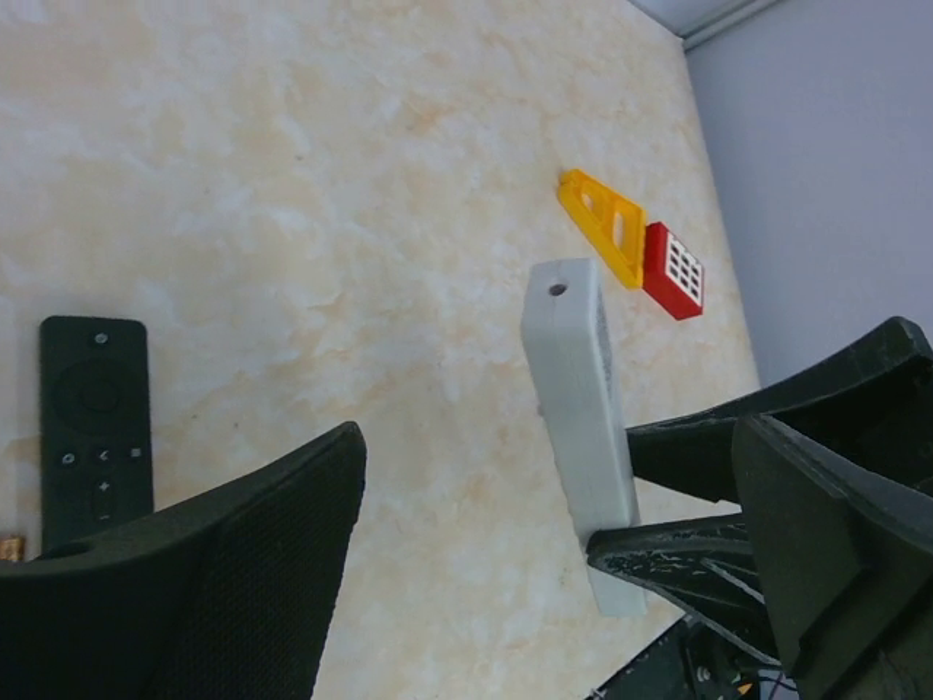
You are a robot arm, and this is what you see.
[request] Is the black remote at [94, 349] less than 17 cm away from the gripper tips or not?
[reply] No
